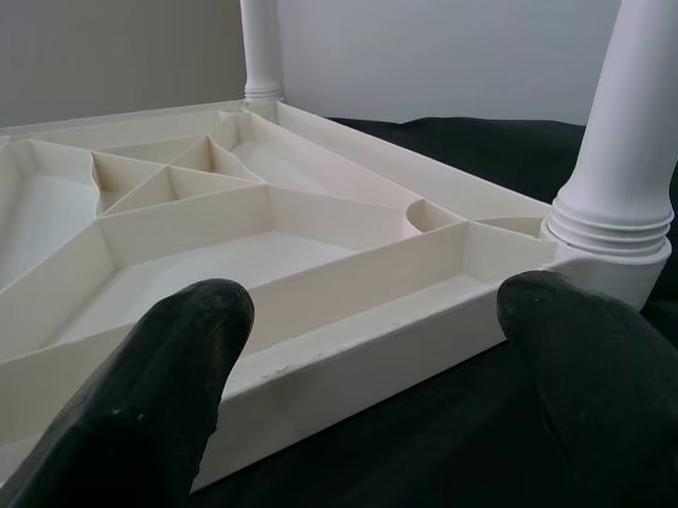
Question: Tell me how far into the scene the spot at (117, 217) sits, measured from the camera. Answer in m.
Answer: 0.216 m

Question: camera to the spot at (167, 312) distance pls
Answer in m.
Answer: 0.074 m

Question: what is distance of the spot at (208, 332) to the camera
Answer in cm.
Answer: 7.7 cm

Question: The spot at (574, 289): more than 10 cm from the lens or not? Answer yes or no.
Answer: no

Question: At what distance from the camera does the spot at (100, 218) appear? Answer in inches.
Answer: 8.4 in

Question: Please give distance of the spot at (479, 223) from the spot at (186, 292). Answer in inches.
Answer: 6.1 in

